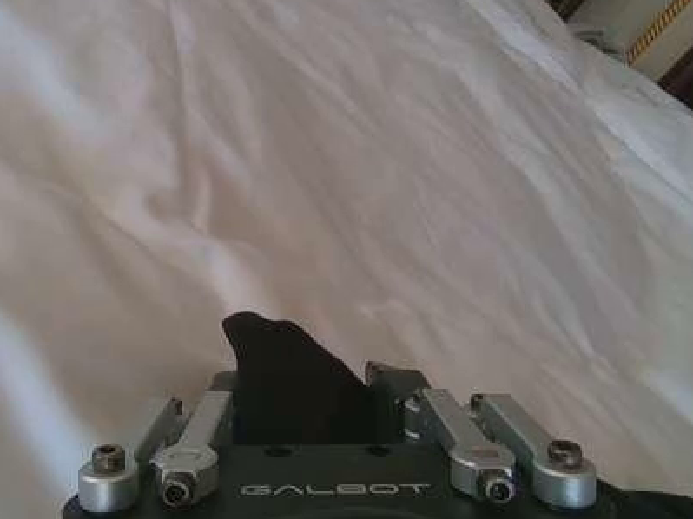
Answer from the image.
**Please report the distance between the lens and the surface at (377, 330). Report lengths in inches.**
The depth is 12.0in.

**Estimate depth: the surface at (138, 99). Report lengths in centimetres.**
Depth: 31.0cm.

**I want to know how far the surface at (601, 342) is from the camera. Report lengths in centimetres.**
Around 48.6cm.

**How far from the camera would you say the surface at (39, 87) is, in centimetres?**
The camera is 28.1cm from the surface at (39, 87).

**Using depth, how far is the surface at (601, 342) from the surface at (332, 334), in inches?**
Straight line: 10.9in.

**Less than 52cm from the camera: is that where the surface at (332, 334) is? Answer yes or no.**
Yes.

